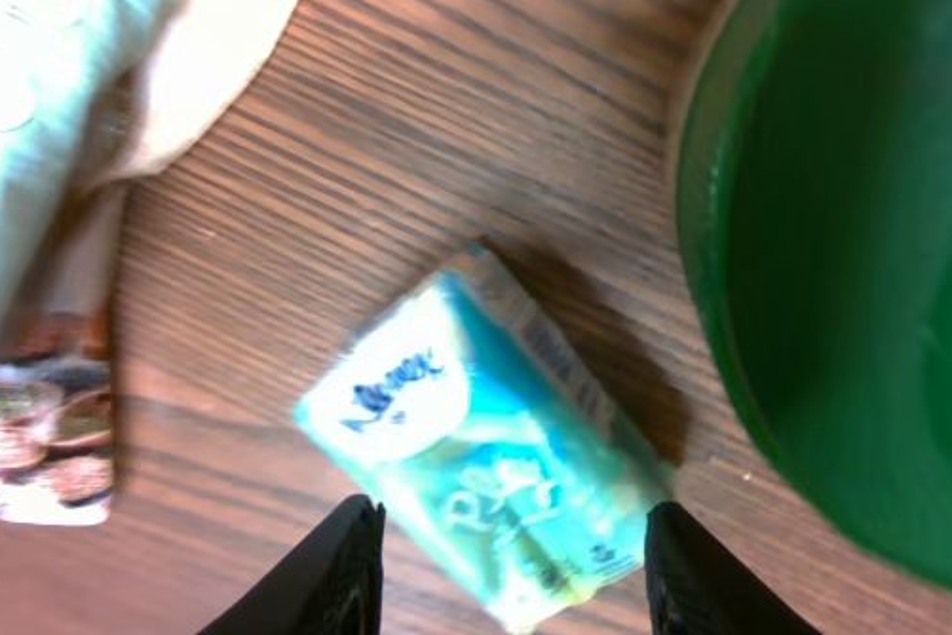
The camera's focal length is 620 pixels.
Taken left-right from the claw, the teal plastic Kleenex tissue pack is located 0.012m to the left.
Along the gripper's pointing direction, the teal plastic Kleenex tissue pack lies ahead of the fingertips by 0.024m.
